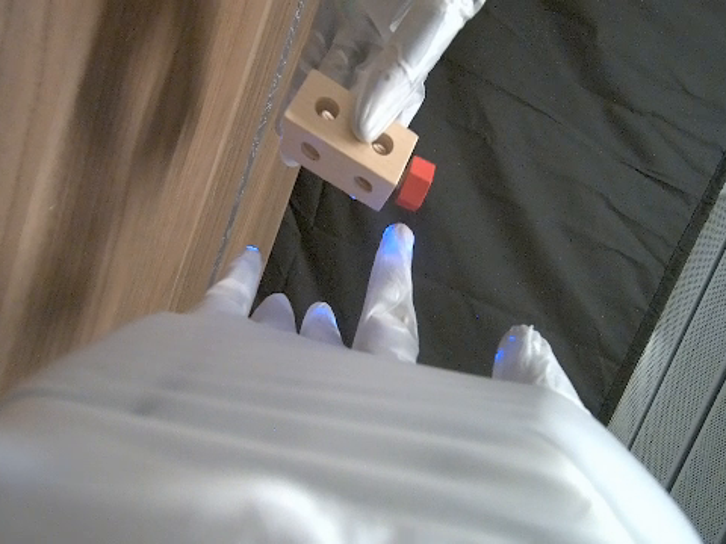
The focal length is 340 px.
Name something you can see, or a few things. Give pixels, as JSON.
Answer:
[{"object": "screw", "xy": [416, 180]}, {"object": "block", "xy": [347, 139]}]

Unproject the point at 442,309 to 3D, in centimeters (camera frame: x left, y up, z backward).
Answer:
(-16.8, -7.4, -71.7)

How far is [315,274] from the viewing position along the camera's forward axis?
69.0 cm

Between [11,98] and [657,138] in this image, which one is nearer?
[11,98]

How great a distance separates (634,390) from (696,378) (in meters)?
0.19

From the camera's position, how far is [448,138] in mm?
687

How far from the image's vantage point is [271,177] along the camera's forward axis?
1.712ft

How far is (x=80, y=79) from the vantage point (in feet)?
0.57

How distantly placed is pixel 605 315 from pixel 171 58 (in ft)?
2.81

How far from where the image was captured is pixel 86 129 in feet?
0.61

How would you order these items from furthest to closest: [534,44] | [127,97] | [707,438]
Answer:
[707,438], [534,44], [127,97]

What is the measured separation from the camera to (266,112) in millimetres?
416

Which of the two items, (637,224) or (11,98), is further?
(637,224)

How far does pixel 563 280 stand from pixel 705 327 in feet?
3.30

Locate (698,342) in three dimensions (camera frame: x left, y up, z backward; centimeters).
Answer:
(-123.1, -24.1, -125.6)

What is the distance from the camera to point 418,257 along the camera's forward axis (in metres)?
0.70

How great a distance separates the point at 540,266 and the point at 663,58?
1.460ft

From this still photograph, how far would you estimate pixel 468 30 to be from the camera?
673 mm
